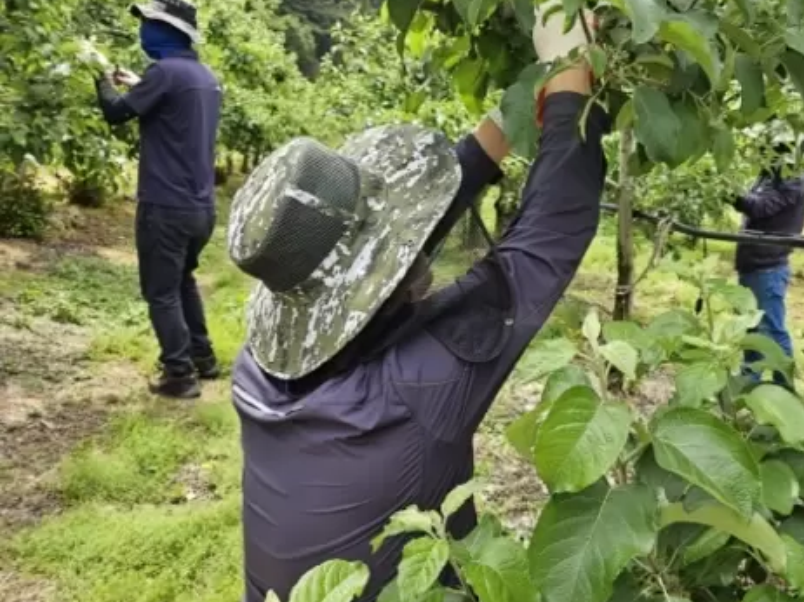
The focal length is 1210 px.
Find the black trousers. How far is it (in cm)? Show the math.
Location: (174, 280)
Endpoints: (167, 207), (183, 374)
Apparent size = √((183 - 167)² + (374 - 207)²) = 168 px
True size ≈ 67.5 cm
Depth = focal length × true size / apparent size = 1210 × 67.5 / 168 = 486.2 cm
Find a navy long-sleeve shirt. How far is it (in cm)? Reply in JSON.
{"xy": [406, 387], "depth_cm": 182.5}
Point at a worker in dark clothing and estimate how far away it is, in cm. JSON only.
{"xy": [380, 333], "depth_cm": 188.2}
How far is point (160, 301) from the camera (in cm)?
488.0
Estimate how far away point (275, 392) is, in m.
1.95
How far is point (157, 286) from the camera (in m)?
4.85
